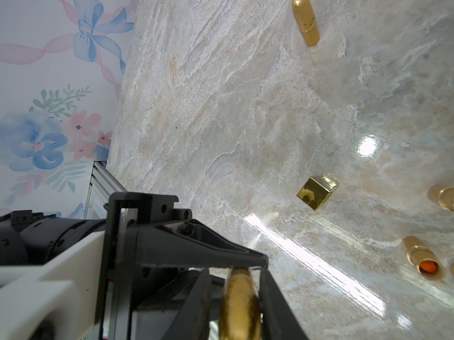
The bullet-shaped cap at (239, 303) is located 2 centimetres from the end effector's fingertips.
